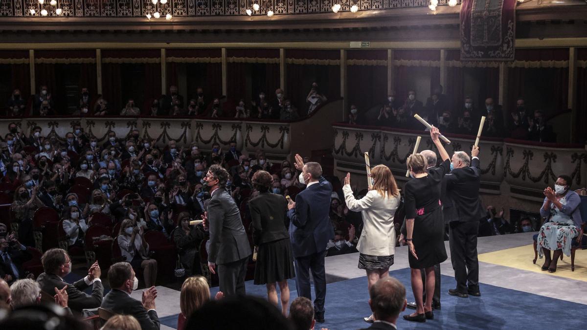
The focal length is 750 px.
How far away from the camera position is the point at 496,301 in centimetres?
715

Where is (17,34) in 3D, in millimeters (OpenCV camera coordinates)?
(-7946, -3751, 21656)

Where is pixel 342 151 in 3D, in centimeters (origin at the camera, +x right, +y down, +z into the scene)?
(114, -30, 1734)

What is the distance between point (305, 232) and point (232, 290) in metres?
0.78

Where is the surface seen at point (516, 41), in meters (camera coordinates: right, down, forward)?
(4.48, -2.48, 15.09)

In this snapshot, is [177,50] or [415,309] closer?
[415,309]

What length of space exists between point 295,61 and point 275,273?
46.9 ft

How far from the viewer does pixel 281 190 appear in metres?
13.6

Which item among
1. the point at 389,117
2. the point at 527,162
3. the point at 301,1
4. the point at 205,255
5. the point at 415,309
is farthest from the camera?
the point at 301,1

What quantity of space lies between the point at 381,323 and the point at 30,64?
67.1 ft

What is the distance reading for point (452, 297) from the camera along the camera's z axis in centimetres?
729

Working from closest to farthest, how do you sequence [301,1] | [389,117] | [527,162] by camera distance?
[527,162] < [389,117] < [301,1]

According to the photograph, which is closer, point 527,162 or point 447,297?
point 447,297

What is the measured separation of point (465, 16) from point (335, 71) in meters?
5.70

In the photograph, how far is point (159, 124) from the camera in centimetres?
2016

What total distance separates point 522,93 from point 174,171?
23.9ft

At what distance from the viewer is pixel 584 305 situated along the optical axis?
23.0ft

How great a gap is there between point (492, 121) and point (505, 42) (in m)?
1.54

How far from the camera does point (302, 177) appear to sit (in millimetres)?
6508

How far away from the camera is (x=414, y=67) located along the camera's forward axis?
706 inches

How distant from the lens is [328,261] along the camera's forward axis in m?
9.05

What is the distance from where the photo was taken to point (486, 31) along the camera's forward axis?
572 inches
